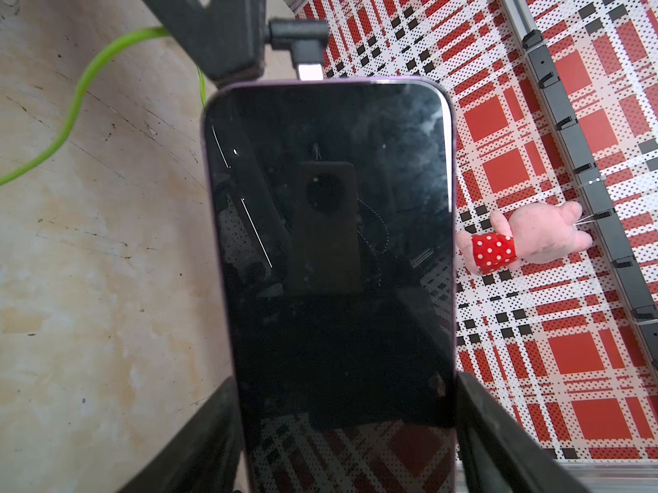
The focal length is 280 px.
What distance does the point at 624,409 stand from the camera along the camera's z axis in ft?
1.51

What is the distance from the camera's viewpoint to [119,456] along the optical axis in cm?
20.2

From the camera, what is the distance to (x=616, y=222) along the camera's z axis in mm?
433

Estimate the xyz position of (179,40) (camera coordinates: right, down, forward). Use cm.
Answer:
(-4.1, -5.3, 7.9)

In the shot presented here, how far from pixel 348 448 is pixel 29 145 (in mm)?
287

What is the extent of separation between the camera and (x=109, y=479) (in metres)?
0.20

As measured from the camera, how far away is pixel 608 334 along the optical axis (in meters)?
0.47

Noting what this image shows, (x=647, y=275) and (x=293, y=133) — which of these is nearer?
(x=293, y=133)

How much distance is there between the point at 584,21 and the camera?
0.48m

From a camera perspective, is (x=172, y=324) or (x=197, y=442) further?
(x=172, y=324)

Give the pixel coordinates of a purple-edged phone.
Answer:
[332, 256]

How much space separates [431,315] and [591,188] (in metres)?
0.58

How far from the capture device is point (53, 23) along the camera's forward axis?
0.25 meters

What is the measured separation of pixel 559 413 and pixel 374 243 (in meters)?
0.68

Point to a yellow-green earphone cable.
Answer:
(71, 116)

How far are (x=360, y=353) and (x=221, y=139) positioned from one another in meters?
0.07

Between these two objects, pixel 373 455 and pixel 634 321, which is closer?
pixel 373 455

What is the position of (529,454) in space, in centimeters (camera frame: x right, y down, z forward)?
(4.5, 4.3, 5.9)

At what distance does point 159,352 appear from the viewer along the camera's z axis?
242 mm
